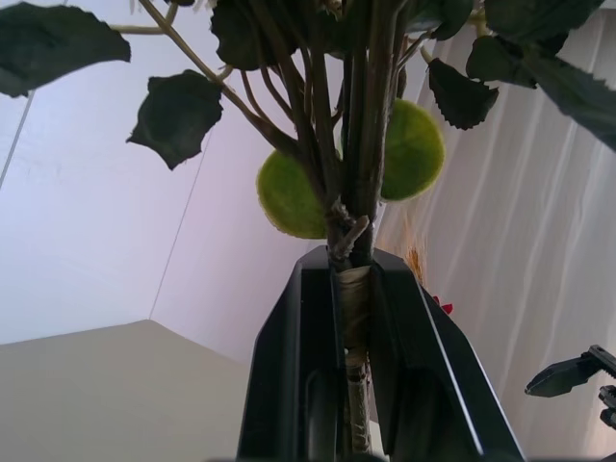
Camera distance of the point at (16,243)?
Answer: 0.547 m
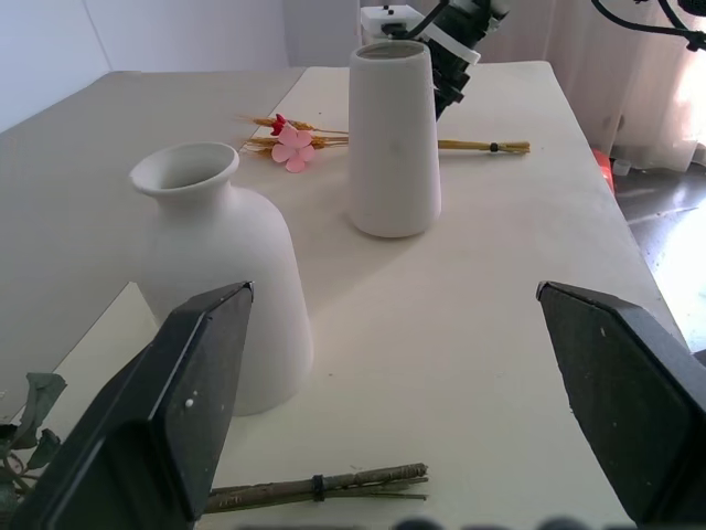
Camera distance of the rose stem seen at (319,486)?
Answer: 0.210 m
